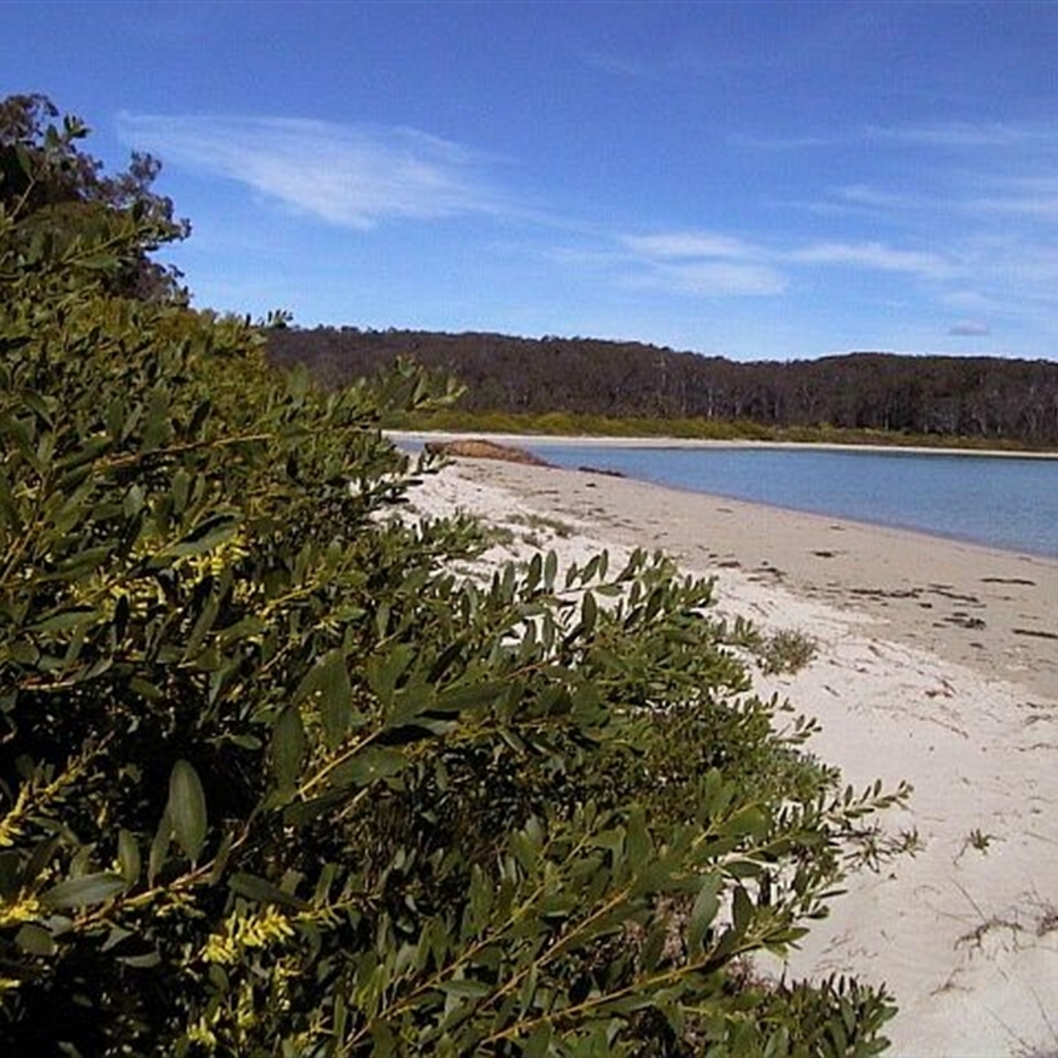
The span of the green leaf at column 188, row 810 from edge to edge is 3 cm.
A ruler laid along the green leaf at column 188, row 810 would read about 8 cm.
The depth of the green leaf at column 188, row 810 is 122 cm.
